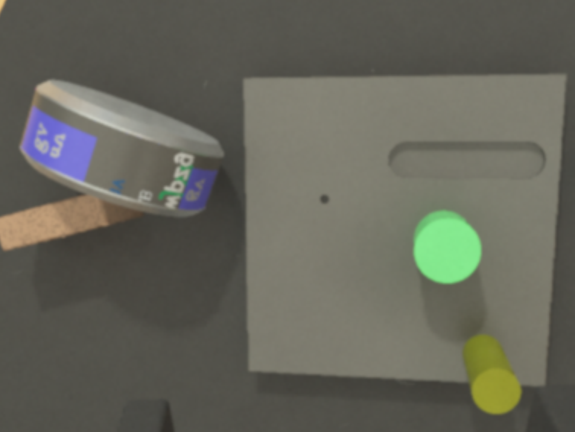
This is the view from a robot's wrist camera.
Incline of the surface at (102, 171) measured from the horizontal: 15 deg
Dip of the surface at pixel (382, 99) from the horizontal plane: 0 deg
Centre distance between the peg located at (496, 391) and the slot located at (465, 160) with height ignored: 9 cm
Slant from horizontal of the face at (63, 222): 0 deg
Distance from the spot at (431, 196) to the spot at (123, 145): 14 cm
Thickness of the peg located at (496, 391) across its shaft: 2 cm
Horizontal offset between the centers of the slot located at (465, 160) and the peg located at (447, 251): 4 cm
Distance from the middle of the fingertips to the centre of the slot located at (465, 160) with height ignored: 7 cm
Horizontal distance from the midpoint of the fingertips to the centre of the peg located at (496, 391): 6 cm
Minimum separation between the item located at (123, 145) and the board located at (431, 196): 1 cm
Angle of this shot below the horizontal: 78 deg
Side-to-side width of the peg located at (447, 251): 3 cm
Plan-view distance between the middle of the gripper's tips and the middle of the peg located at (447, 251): 3 cm
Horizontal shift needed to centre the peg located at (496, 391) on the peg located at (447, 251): 6 cm
